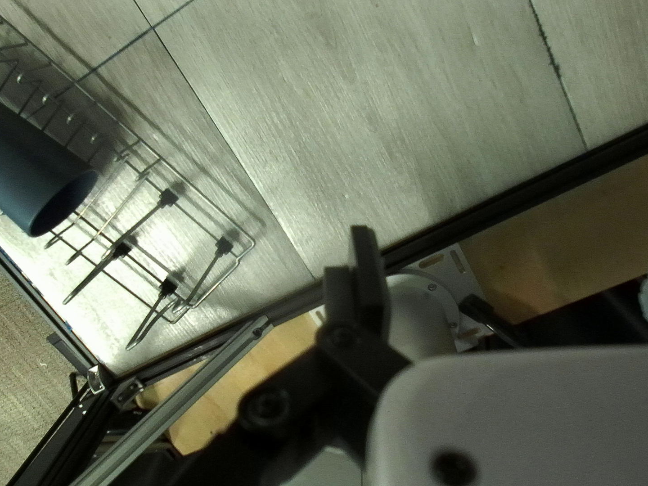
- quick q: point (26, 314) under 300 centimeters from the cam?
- yes
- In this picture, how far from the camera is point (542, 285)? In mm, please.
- about 541 millimeters
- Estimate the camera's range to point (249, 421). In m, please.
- about 0.10 meters
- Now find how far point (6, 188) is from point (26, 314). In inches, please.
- about 61 inches
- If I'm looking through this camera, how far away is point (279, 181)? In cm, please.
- about 51 centimeters
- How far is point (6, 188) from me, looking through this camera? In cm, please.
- about 42 centimeters
